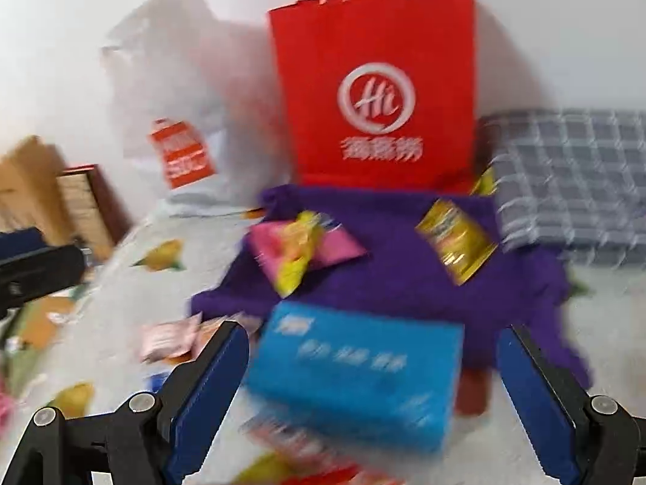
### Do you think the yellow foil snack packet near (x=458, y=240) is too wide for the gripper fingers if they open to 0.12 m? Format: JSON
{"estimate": false}

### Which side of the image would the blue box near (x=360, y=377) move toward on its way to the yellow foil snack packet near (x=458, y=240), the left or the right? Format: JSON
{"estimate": "right"}

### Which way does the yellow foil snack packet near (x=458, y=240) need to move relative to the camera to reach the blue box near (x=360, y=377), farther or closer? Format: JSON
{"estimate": "closer"}

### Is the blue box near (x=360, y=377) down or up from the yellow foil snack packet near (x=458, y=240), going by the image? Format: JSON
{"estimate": "down"}

